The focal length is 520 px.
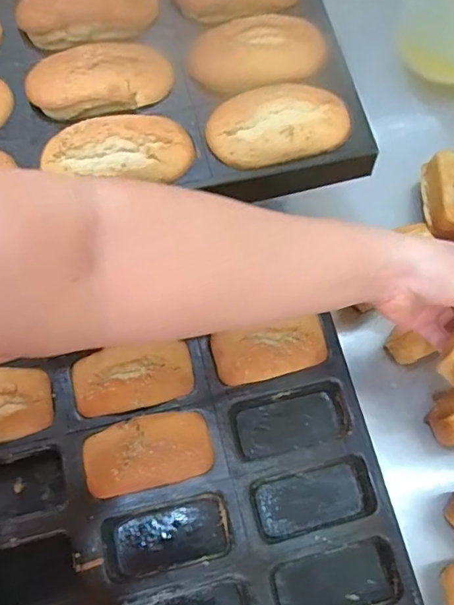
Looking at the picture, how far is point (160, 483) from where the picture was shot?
0.432 metres

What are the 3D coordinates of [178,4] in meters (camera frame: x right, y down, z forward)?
(-0.037, -0.245, 0.483)

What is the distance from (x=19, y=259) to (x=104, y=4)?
313mm

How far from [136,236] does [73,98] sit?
195 millimetres

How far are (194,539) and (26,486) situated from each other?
16.7 cm

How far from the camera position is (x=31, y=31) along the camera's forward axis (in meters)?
0.476

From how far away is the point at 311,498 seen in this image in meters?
0.458

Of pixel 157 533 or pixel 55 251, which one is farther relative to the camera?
pixel 157 533

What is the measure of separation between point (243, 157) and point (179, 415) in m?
0.223

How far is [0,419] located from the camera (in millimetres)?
458

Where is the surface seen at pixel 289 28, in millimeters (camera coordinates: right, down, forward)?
(53, -214, 449)

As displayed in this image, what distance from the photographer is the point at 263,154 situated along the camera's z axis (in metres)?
0.411

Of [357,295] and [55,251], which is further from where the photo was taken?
[357,295]

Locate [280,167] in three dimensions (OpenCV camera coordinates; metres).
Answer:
(0.043, -0.099, 0.417)

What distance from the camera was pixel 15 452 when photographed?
46.5 cm

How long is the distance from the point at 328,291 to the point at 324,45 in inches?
8.73

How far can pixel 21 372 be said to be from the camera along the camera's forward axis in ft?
1.588

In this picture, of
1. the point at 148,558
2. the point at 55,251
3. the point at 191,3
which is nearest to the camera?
the point at 55,251

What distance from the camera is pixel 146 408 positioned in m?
0.473

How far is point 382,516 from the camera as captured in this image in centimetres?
42.2

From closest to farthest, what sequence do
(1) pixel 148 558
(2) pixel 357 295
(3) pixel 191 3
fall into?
(2) pixel 357 295, (1) pixel 148 558, (3) pixel 191 3

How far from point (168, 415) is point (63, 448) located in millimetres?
100

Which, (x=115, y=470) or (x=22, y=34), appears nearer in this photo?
(x=115, y=470)
